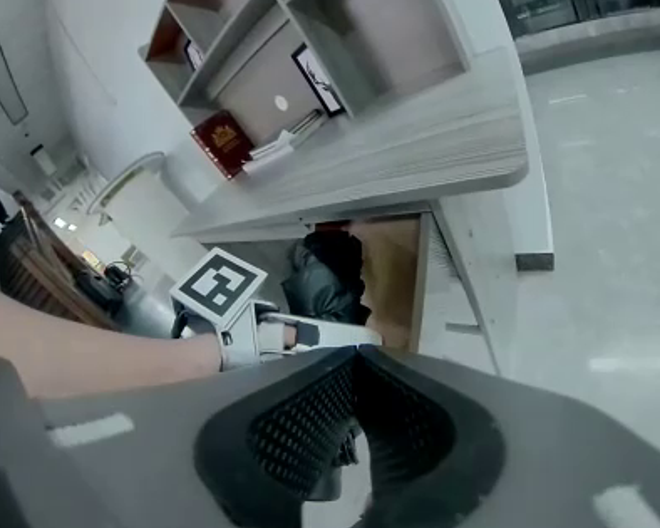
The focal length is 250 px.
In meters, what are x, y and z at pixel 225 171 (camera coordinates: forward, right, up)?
(0.902, -0.410, 0.342)

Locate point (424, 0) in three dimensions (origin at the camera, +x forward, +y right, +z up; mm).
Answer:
(311, 175, 513)

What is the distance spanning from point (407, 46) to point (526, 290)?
85.1cm

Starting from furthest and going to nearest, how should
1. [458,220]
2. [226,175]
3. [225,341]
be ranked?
[226,175] → [458,220] → [225,341]

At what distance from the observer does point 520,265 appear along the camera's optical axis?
0.767m

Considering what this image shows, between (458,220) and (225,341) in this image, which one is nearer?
(225,341)

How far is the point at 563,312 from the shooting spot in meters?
0.614

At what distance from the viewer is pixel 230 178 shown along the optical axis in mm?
918

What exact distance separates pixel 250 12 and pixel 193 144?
0.930 metres

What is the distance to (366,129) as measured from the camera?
36.1cm

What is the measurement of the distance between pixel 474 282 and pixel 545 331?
23.37 inches

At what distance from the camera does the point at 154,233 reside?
1140mm

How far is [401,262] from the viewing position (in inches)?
12.55

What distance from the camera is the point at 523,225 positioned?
2.155 ft

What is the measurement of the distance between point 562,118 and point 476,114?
1.778 meters

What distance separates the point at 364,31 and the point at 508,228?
671 millimetres

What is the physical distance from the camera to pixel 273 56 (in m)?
0.577

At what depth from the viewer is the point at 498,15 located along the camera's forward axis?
0.272 metres

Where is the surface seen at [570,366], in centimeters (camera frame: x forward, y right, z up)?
(52.8, 66.8, -32.6)

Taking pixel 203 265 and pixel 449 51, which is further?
pixel 449 51

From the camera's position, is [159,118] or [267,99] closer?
[267,99]

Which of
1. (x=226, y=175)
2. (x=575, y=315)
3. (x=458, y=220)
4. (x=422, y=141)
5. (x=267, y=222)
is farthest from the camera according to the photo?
(x=226, y=175)

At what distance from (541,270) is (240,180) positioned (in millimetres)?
1085
